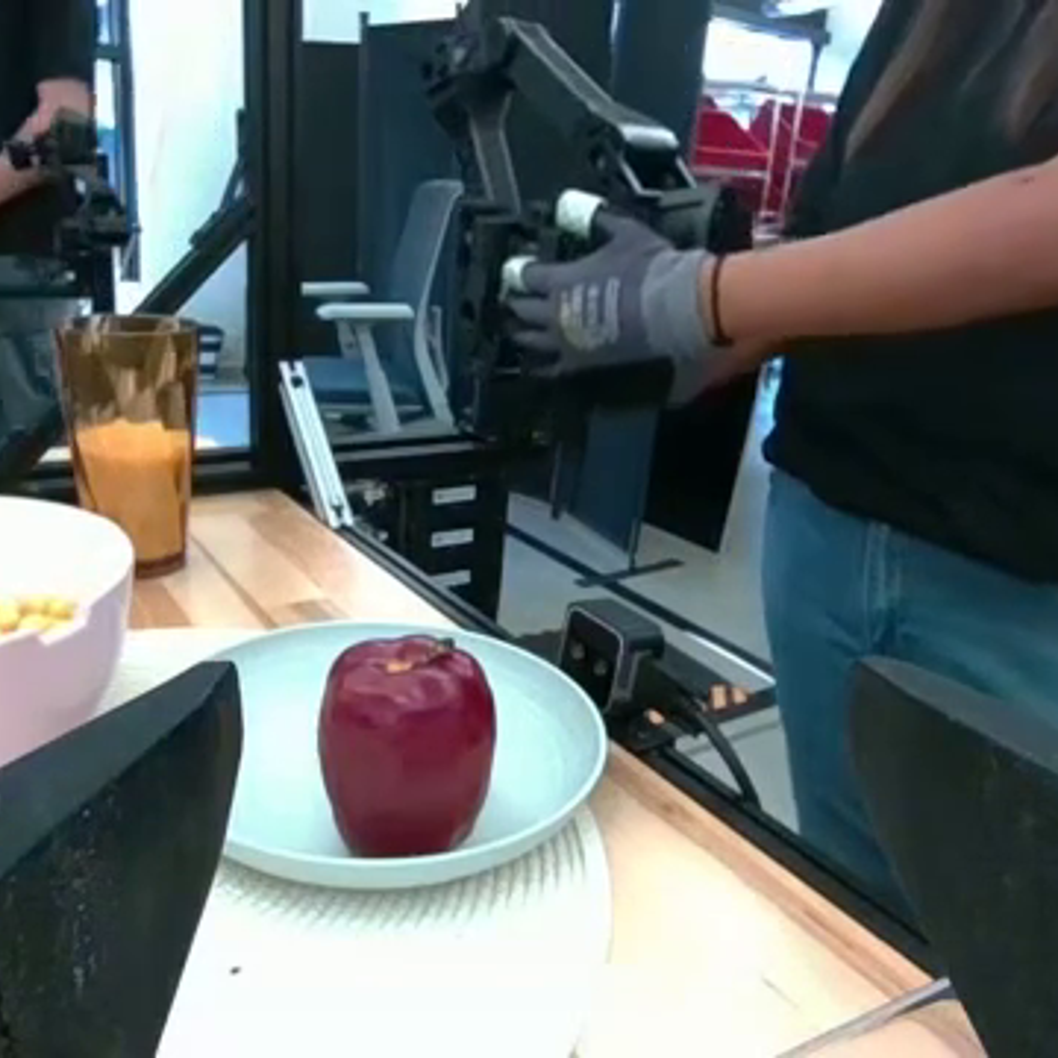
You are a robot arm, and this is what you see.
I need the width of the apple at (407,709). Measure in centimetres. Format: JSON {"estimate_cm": 6.2}
